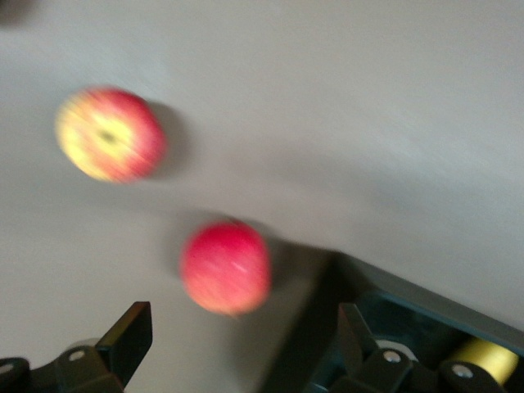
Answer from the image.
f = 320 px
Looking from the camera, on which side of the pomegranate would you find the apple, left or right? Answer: left
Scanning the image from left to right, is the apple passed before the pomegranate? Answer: yes
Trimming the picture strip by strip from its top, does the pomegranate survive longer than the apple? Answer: yes
